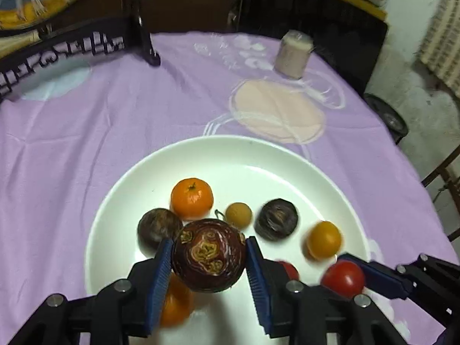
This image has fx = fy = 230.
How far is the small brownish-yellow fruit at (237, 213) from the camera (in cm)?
21.3
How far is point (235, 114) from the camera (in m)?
0.322
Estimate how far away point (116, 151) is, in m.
0.253
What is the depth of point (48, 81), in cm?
33.1
